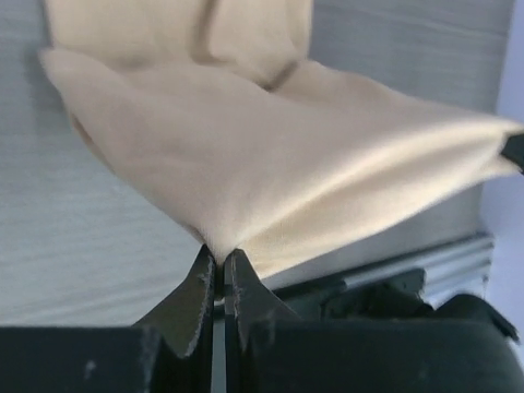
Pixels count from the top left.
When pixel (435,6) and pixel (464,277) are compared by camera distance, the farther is pixel (464,277).
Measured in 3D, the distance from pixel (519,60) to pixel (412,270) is 37.3 centimetres.
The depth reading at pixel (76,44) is 28.3 centimetres.
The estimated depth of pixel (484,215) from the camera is 72.5 centimetres.
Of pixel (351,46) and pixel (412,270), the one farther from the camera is pixel (412,270).
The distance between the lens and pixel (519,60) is 68.3 centimetres.
